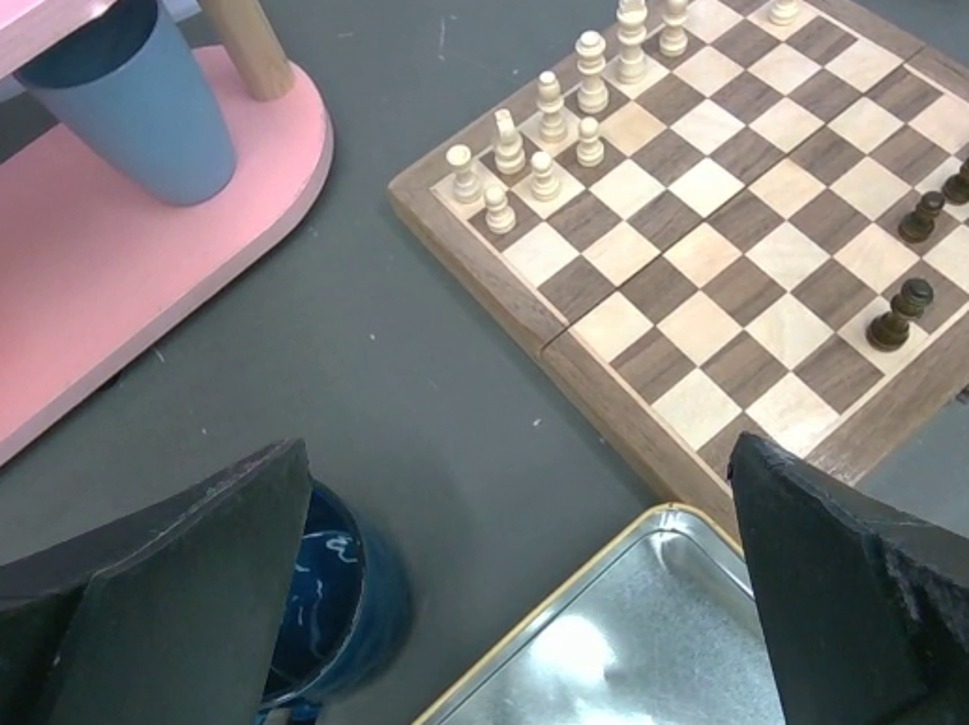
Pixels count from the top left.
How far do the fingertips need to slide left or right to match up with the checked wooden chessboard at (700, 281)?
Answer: right by 0.092 meters
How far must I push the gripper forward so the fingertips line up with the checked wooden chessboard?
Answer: 0.189 meters
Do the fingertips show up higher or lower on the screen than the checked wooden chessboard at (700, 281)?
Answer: lower
